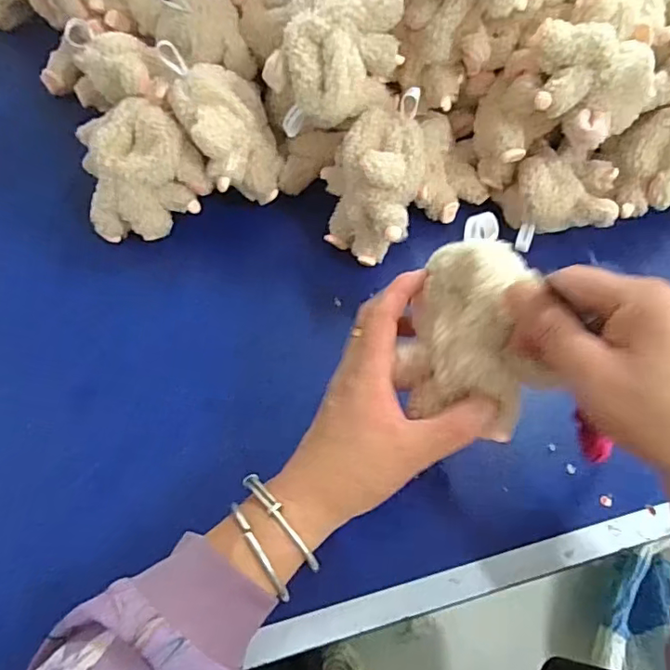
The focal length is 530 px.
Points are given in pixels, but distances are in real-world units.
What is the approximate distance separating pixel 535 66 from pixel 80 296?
1.381 ft

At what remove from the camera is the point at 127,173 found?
1.464ft

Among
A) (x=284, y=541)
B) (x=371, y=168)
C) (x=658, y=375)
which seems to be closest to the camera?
(x=658, y=375)

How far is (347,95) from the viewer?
0.42 metres

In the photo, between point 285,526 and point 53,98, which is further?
point 53,98

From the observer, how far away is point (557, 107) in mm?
409

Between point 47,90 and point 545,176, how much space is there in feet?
1.73

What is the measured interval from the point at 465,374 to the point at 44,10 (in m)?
0.55

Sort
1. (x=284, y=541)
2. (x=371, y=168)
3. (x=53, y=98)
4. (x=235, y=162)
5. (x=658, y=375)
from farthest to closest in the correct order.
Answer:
(x=53, y=98) > (x=235, y=162) > (x=371, y=168) > (x=284, y=541) > (x=658, y=375)

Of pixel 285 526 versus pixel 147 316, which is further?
pixel 147 316

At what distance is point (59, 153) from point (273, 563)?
474mm

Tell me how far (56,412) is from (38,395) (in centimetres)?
2.1

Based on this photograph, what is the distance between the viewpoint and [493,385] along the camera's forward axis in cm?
29.6

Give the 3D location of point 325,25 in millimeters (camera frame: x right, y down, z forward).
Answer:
(-7, -235, 405)

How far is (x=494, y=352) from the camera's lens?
29.5cm

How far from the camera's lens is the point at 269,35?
0.47 metres

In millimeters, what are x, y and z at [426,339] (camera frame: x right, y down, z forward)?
(56, 3, 321)

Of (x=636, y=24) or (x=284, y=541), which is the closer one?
(x=284, y=541)

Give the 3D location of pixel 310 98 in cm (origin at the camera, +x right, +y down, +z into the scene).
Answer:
(-1.8, -18.5, 41.9)

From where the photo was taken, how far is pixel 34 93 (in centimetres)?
61.1

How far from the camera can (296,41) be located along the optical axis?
1.342 ft

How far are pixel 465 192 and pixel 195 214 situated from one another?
0.25 m

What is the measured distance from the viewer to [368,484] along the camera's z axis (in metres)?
0.30
